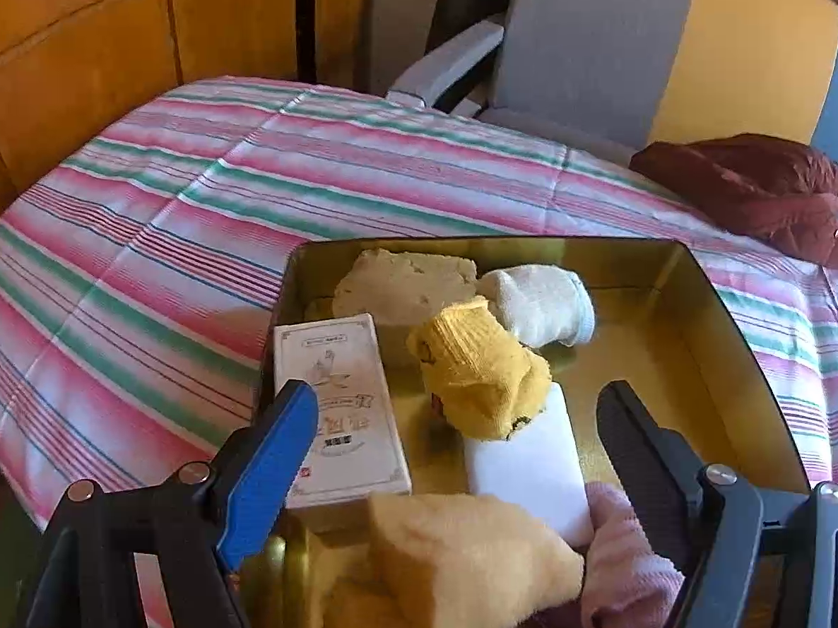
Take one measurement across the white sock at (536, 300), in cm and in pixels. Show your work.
Physical size ≈ 5.1 cm
Opposite edges: (532, 264), (542, 347)
Apparent size = √((542 − 532)² + (347 − 264)²) = 84 px
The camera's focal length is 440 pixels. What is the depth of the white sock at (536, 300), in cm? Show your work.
Depth = focal length × physical size / apparent size = 440 × 5.1 / 84 = 26.7 cm
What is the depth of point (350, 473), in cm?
15.4
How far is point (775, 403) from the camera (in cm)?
19.1
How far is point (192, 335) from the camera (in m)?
0.248
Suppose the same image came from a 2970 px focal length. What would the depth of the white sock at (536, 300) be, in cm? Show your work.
Depth = focal length × physical size / apparent size = 2970 × 5.1 / 84 = 180.3 cm
